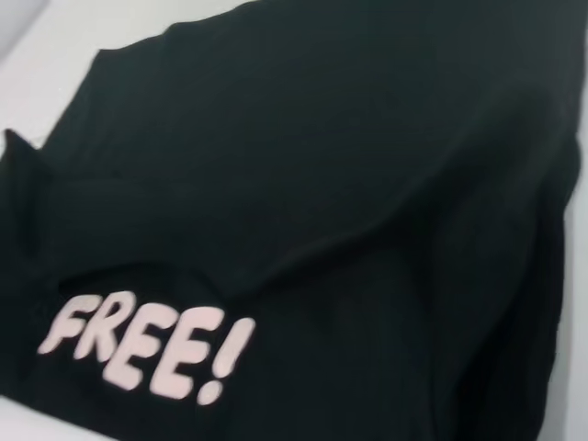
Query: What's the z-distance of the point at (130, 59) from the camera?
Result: 0.634 m
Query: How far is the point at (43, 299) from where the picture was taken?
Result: 0.441 m
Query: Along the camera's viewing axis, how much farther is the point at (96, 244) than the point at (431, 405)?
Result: 0.185 m
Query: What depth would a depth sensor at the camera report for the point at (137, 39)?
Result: 0.662 m
